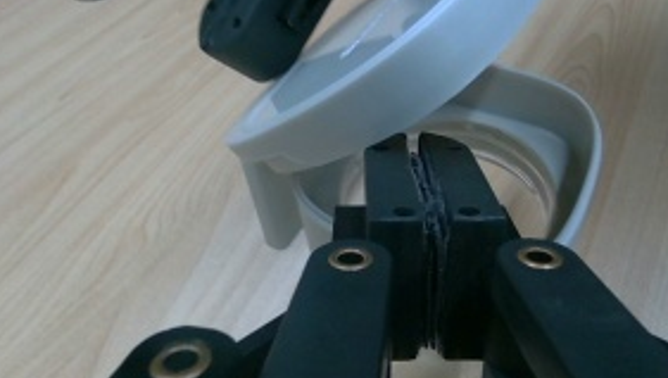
> How far away does the round grey plastic lid @ (412, 36) sit from the point where this was shot? (Unit: millimetres) Format: JSON
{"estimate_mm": 90}
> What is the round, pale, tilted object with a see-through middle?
A lid
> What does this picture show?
A black robot gripper with closed jaws is in front of a pale grey container whose lid is tilted open, on a light wood-grain surface, with another dark piece touching the lid.
> Depth to the surface at (279, 41), please. (Unit: millimetres) Format: JSON
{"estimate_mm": 160}
> What is the distance between the camera and the surface at (215, 227)? (Unit: millimetres) Format: JSON
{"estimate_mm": 267}
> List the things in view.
Black gripper, pale container, tilted lid, dark piece at the top, wood-grain surface
> Find the real distance, not the image one, between the surface at (336, 345) and the surface at (483, 51). (Unit: millimetres) Format: JSON
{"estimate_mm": 61}
